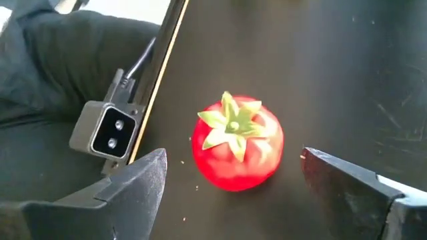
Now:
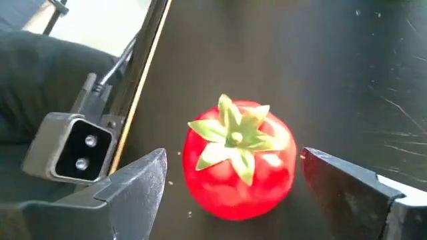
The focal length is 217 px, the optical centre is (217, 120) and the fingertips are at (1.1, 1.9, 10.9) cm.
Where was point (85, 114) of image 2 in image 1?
[115, 103]
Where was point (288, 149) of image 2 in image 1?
[275, 137]
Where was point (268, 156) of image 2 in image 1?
[257, 141]
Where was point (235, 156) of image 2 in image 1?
[232, 140]
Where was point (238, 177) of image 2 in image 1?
[233, 155]
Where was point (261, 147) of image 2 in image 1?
[252, 133]
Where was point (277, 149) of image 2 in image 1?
[265, 136]
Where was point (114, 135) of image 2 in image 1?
[137, 121]
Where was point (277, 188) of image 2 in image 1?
[265, 166]
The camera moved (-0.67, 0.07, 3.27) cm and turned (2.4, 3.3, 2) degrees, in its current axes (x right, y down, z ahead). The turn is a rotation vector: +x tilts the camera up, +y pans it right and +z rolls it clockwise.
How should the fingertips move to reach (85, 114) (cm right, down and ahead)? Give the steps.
Match in image 1: (115, 103)
Lens distortion: small
With the camera's turn undone = (115, 103) rotated by (-2.4, -3.3, -2) degrees = (99, 116)
Parallax in x = 99 − 85 = 14 px
Pixels from centre = 99 − 217 = -118 px
Depth = (focal length × move right − pixels from centre × move ahead) ÷ parallax = (217 × (-0.67) − (-118) × 3.27) ÷ 14 = (-145.39 − (-385.86)) ÷ 14 = 240.47 ÷ 14 = 17.2 cm
Right of the camera = (x − centre x) × depth ÷ focal length = (85 − 217) × 17.2 ÷ 217 = -10.5 cm
Down from the camera = (y − centre y) × depth ÷ focal length = (114 − 120) × 17.2 ÷ 217 = -0.5 cm
Offset = (right, down, depth) − fingertips = (-10.5, -0.5, 17.2) − (1.1, 1.9, 10.9) = (-11.6, -2.4, 6.3) cm
Between the fingers? no
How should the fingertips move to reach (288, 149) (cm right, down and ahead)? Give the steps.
Match in image 1: (275, 137)
Lens distortion: small
With the camera's turn undone = (275, 137) rotated by (-2.4, -3.3, -2) degrees = (263, 144)
Parallax in x = 263 − 288 = -25 px
Pixels from centre = 263 − 217 = 46 px
Depth = (focal length × move right − pixels from centre × move ahead) ÷ parallax = (217 × (-0.67) − 46 × 3.27) ÷ (-25) = (-145.39 − 150.42) ÷ (-25) = -295.81 ÷ (-25) = 11.8 cm
Right of the camera = (x − centre x) × depth ÷ focal length = (288 − 217) × 11.8 ÷ 217 = 3.9 cm
Down from the camera = (y − centre y) × depth ÷ focal length = (149 − 120) × 11.8 ÷ 217 = 1.6 cm
Offset = (right, down, depth) − fingertips = (3.9, 1.6, 11.8) − (1.1, 1.9, 10.9) = (2.8, -0.3, 0.9) cm
Between the fingers? maybe
